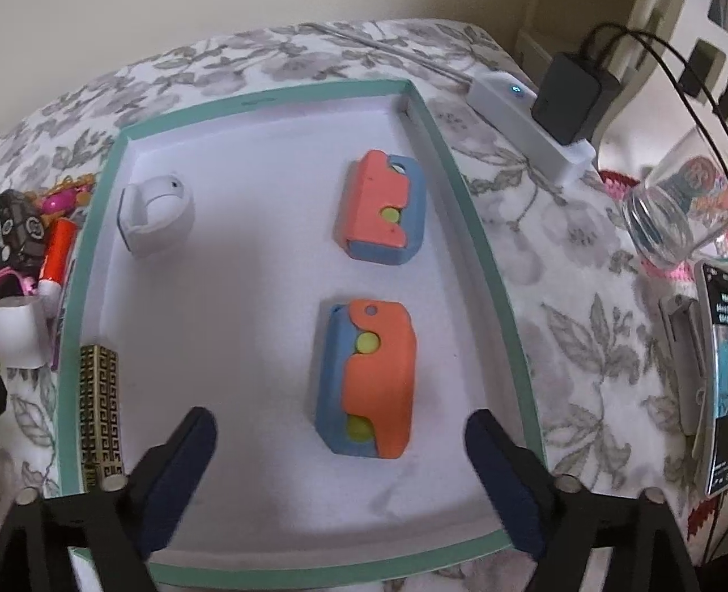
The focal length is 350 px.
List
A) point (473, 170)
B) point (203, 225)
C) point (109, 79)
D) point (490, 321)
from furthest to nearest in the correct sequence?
point (109, 79) > point (473, 170) > point (203, 225) > point (490, 321)

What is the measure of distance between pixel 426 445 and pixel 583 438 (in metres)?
0.096

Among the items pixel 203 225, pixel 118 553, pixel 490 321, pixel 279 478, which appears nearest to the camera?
pixel 118 553

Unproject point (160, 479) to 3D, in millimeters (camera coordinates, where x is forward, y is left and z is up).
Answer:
(63, 47, -42)

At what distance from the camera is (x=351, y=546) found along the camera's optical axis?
0.132 meters

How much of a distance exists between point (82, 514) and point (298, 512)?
0.369 feet

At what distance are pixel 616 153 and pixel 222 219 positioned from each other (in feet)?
1.153

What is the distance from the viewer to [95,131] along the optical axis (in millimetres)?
253

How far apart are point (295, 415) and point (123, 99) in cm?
38.5

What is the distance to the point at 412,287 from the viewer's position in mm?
188

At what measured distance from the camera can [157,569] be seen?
0.101 m

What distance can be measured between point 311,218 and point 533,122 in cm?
18.9

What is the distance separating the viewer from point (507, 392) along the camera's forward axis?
15.8 cm

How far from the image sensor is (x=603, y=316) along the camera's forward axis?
190 mm

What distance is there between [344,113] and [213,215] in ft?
0.430

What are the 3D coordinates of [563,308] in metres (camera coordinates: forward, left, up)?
(0.190, -0.124, -0.006)

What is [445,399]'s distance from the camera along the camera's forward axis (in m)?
0.164

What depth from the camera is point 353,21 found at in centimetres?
34.5

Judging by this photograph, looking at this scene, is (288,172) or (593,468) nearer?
(593,468)

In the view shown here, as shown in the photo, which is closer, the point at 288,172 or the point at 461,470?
the point at 461,470

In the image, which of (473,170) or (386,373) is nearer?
(386,373)

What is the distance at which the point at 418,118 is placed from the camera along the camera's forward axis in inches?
9.16

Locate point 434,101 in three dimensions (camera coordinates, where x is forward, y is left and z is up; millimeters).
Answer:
(268, -65, 171)
